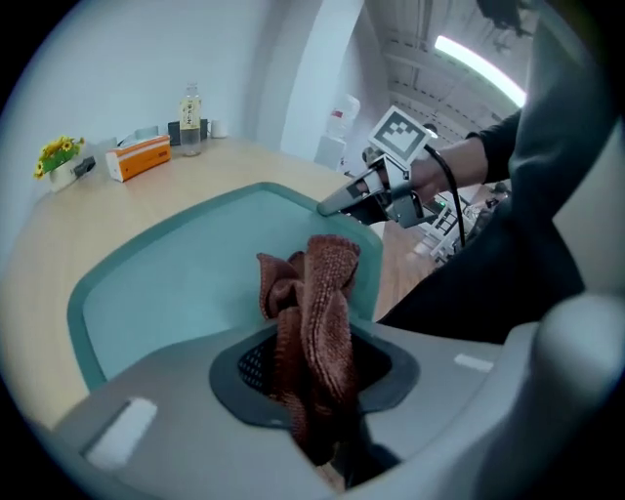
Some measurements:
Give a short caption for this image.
Brown cloth beside a green tray
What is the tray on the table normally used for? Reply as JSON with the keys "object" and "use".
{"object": "tray", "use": "holding or carrying items"}
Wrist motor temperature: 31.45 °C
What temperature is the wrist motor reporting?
The wrist motor is reporting 31.45 °C.
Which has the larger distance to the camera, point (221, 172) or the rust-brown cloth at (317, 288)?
point (221, 172)
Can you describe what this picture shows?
A gripper camera looks over a light wooden table with a green tray, a bunched-up brown cloth in front of it, and a person at the right holding another gripper with a black-and-white marker on it.
